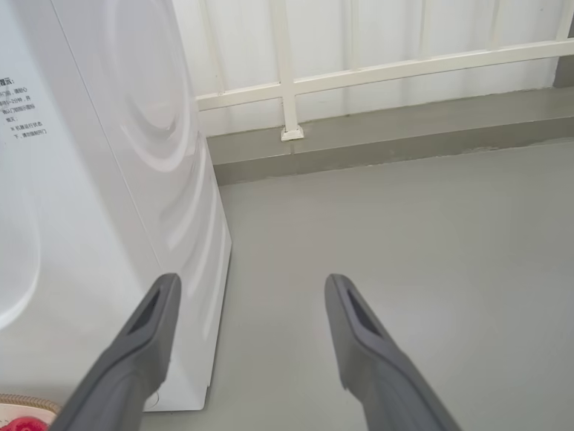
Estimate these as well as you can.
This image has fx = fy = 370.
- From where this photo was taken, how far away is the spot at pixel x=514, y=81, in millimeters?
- 1380 millimetres from the camera.
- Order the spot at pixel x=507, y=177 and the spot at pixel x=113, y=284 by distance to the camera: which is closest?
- The spot at pixel x=113, y=284 is nearer the lens.
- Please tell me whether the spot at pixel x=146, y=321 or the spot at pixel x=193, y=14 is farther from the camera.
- The more distant is the spot at pixel x=193, y=14.
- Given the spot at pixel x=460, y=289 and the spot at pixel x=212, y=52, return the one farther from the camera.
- Probably the spot at pixel x=212, y=52.
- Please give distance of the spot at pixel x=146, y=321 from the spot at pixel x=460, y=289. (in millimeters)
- They're about 745 millimetres apart.
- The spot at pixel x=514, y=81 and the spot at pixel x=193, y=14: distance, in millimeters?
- I'd say 1098 millimetres.
